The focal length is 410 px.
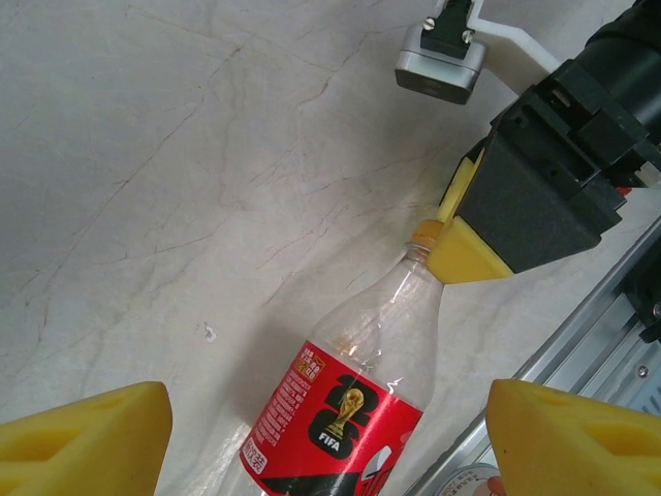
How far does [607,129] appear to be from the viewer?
0.153 meters

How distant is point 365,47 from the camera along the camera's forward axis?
25.1cm

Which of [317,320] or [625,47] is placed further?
[317,320]

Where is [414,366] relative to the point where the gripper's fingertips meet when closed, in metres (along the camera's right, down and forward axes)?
(0.042, 0.021, 0.101)

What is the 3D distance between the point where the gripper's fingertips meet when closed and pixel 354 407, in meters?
0.090

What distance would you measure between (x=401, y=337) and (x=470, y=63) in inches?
5.25

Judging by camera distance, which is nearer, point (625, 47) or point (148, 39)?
point (625, 47)

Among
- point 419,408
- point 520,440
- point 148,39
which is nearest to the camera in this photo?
point 520,440

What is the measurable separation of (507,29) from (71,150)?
0.216 metres

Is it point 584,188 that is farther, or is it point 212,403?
point 212,403

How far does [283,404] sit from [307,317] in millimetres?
65

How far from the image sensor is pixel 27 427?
0.069 meters

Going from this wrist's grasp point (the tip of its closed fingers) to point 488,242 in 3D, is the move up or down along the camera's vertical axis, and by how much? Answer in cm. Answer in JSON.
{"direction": "up", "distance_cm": 3.8}

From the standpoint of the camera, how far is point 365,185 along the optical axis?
0.824 ft

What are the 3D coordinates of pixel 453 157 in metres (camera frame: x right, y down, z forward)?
(0.087, -0.061, 0.271)

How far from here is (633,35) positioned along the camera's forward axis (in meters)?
0.171

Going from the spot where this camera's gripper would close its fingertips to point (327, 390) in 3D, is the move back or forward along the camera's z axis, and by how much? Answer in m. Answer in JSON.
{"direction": "forward", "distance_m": 0.085}

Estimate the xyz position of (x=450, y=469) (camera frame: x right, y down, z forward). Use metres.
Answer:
(0.085, 0.148, 0.270)

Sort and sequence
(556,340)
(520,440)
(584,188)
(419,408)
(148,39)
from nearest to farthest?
1. (520,440)
2. (584,188)
3. (419,408)
4. (148,39)
5. (556,340)

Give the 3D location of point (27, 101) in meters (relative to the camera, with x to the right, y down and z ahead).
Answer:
(-0.146, -0.072, 0.197)

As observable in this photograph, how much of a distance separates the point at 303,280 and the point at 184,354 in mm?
77

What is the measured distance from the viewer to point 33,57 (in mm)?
197

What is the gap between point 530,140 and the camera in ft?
0.540

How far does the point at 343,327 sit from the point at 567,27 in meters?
0.287

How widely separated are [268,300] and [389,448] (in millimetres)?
101

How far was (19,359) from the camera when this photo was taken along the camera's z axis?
19.6 centimetres

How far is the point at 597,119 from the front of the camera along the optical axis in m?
0.154
